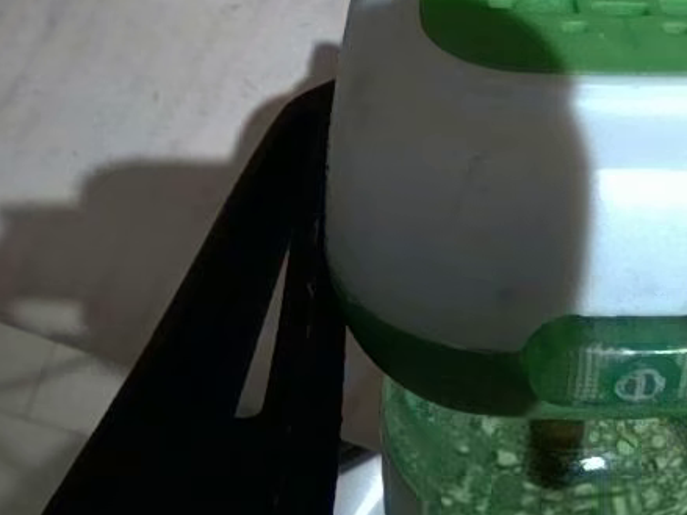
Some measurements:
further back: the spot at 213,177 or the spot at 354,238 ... the spot at 213,177
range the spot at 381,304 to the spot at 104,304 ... 22.3 centimeters
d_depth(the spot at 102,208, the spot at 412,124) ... 21.2 centimeters
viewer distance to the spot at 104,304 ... 30.2 centimeters
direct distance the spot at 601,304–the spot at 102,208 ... 23.2 centimeters
